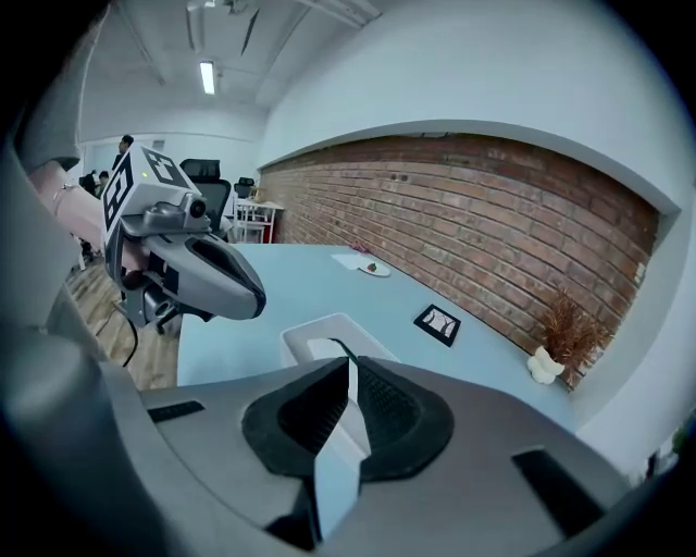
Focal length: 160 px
In this image, which is closer: the box at x=323, y=335 or the surface at x=219, y=168? Answer: For the box at x=323, y=335 versus the surface at x=219, y=168, closer to the camera is the box at x=323, y=335.
How far off is the surface at x=337, y=296 from whoever took this picture? No need to be exact. Answer: The camera's distance to the surface at x=337, y=296 comes out to 45 cm.
Determine the distance from the box at x=323, y=335 to the surface at x=502, y=257. No need to be exact. Answer: The surface at x=502, y=257 lies at a distance from the box at x=323, y=335 of about 64 cm.
